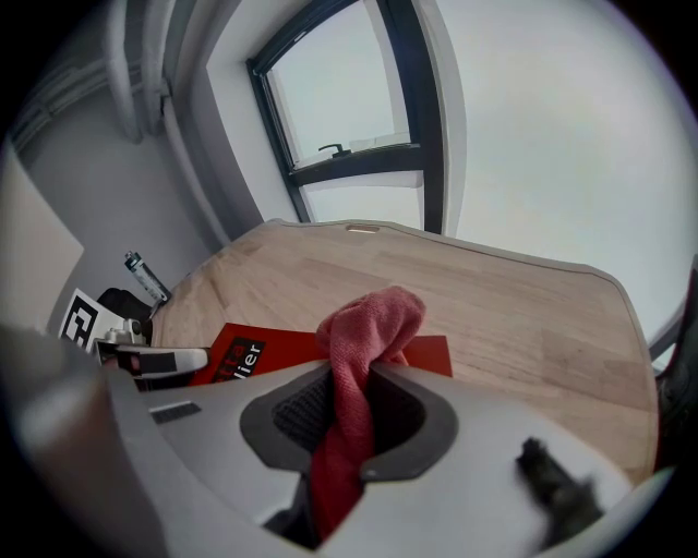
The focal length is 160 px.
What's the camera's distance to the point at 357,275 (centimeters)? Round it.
That's 30 cm.
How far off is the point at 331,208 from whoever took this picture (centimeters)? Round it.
It's 103 cm away.
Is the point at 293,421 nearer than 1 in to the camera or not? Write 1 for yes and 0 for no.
0
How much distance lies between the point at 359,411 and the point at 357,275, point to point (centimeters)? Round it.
My estimate is 24 cm.
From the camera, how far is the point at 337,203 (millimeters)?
I'd say 967 mm.
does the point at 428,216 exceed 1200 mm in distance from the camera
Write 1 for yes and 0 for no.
0
